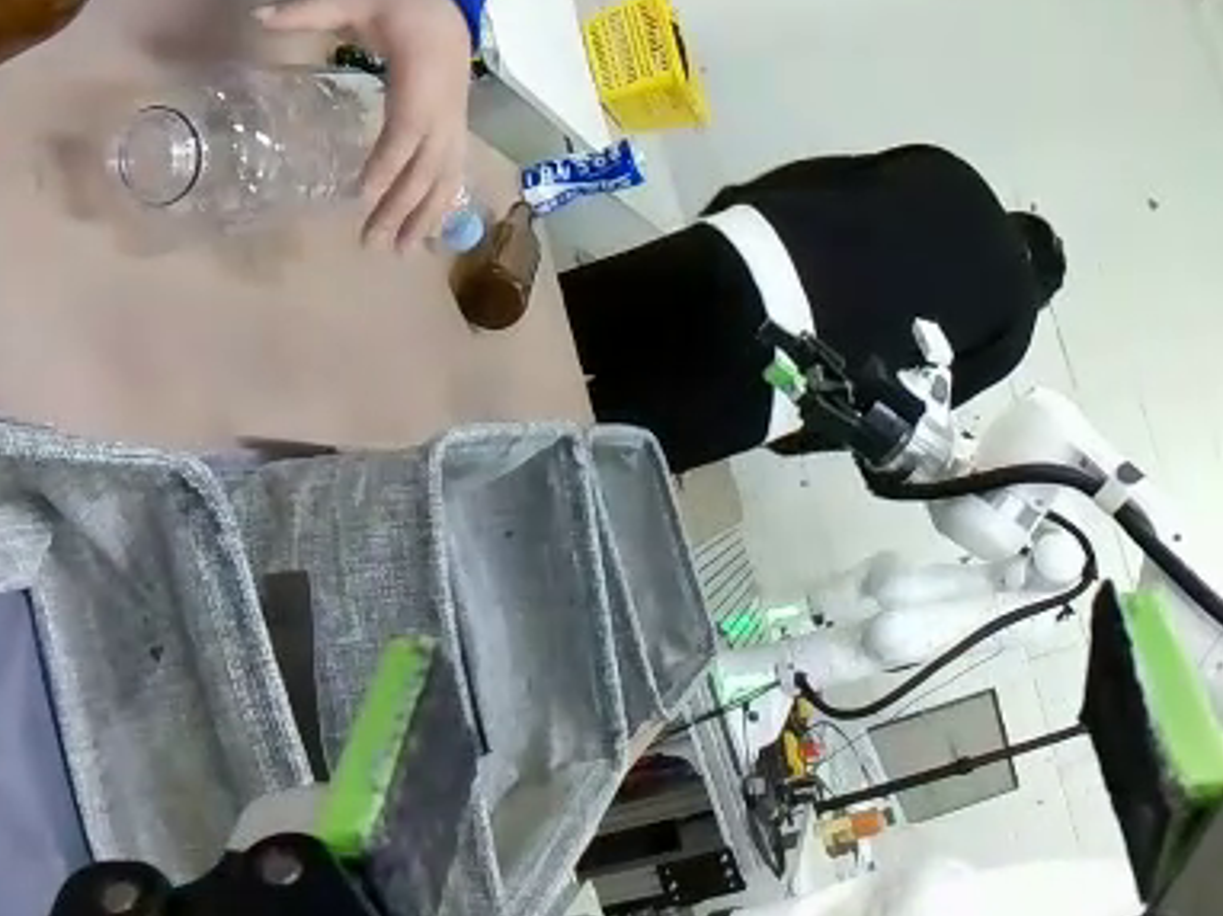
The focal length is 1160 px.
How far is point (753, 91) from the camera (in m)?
3.83
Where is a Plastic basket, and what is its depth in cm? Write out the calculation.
Position in the image: (648, 88)
Edge pixels: (619, 4), (665, 130)
Span in the image = sqrt((665 - 619)^2 + (130 - 4)^2) = 134 px
True span ≈ 28.0 cm
Depth = focal length * true span / span in the image = 1160 * 28.0 / 134 = 242.4 cm
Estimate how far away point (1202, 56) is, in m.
3.54
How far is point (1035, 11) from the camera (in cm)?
365.7
